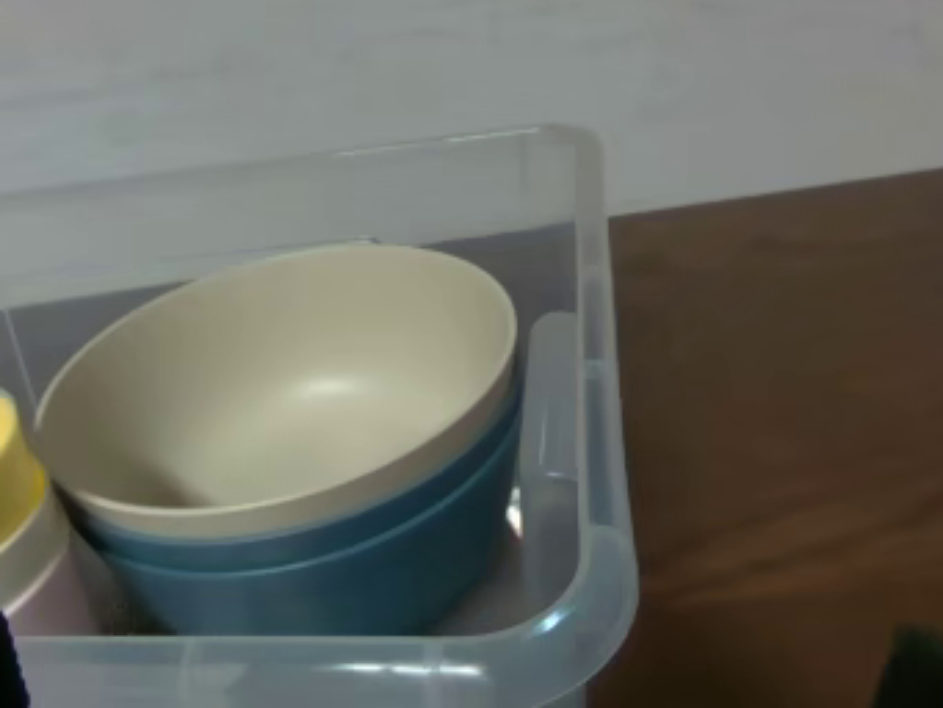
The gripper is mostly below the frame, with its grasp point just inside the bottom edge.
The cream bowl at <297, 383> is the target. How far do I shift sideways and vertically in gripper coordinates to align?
Go 2.4in to the left and 3.8in down.
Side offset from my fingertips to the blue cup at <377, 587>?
Approximately 0.7in to the left.
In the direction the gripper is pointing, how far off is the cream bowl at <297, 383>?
10.7in along the approach axis.
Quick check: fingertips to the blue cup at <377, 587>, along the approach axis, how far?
I'd say 5.5in.
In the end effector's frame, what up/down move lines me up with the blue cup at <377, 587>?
It's 3.9in down in the gripper's frame.
